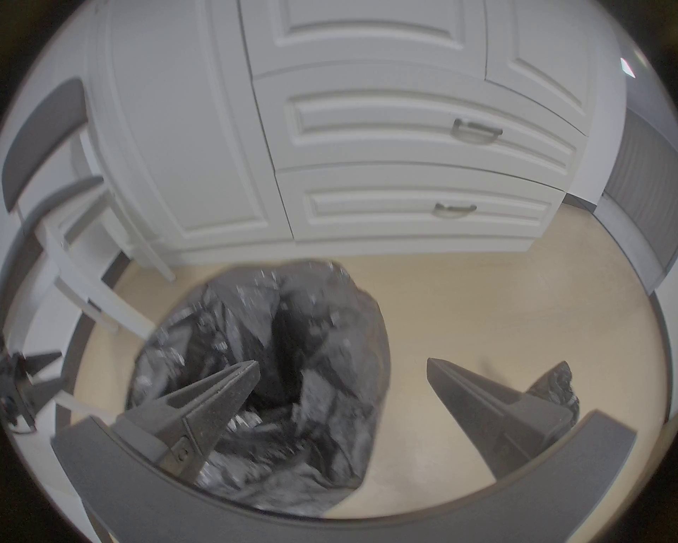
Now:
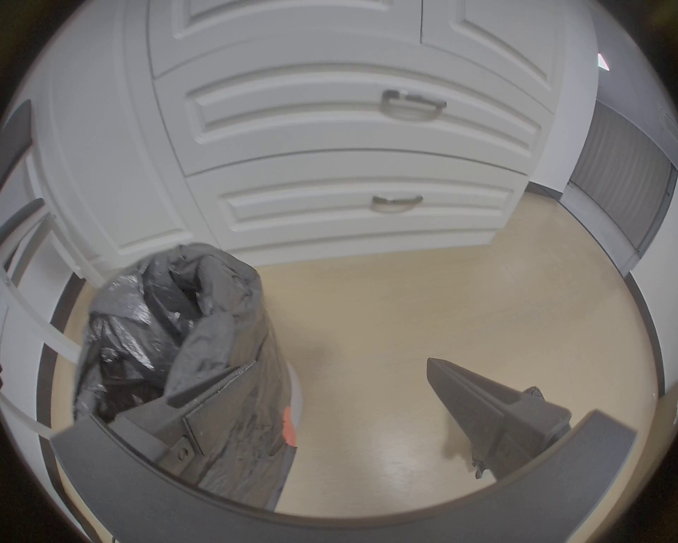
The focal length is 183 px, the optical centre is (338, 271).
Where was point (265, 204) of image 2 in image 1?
[345, 203]
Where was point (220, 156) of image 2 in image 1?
[312, 157]
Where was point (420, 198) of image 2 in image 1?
[474, 207]
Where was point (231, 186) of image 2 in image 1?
[318, 184]
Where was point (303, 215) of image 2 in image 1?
[376, 215]
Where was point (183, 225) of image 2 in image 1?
[262, 215]
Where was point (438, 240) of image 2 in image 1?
[483, 245]
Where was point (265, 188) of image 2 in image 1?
[348, 189]
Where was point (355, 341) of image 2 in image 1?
[414, 327]
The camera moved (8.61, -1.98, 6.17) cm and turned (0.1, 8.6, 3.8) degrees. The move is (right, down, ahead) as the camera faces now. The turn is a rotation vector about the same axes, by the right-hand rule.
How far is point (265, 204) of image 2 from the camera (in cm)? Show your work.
In image 1: (345, 203)
Lens distortion: too large to triangulate
Depth by eye ~ 32.1 cm
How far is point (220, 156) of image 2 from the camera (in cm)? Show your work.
In image 1: (312, 157)
Lens distortion: too large to triangulate
Depth by eye ~ 23.7 cm
